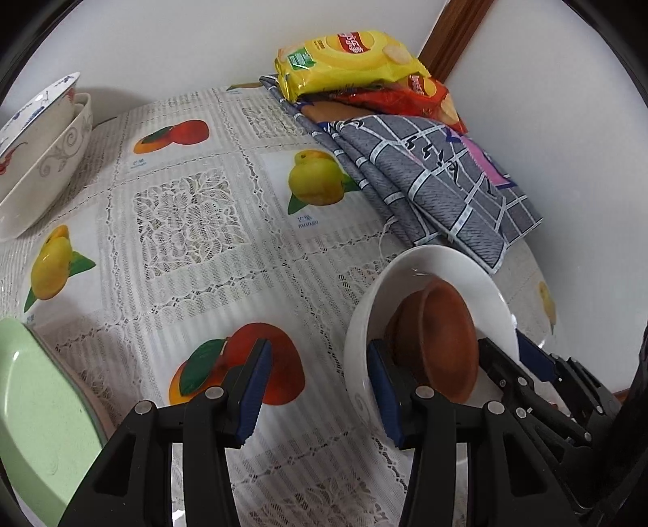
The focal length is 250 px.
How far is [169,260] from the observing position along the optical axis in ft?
0.481

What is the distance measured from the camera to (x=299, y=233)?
18.2 centimetres

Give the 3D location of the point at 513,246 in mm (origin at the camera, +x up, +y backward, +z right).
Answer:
(49, -261, 263)

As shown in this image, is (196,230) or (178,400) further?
(196,230)

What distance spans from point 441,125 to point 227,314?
308 millimetres

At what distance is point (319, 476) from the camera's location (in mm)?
120

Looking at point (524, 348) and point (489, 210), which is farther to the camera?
point (489, 210)

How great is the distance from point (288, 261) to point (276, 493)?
0.155 meters

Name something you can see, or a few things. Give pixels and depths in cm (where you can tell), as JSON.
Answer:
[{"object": "clay bowl", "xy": [441, 336], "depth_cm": 12.5}, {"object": "white bowl", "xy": [441, 267], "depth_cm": 14.0}, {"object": "green plate", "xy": [36, 417]}]

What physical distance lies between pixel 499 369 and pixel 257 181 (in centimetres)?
22.5

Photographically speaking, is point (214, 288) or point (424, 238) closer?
point (214, 288)

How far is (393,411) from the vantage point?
73 millimetres

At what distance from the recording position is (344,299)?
0.170m

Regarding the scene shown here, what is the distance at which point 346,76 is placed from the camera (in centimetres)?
21.2

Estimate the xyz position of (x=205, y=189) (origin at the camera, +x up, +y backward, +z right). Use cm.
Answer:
(7.4, -17.5, -9.1)

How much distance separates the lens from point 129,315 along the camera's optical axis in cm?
12.5

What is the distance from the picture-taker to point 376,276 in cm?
18.4

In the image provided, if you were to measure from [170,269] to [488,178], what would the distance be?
1.161ft
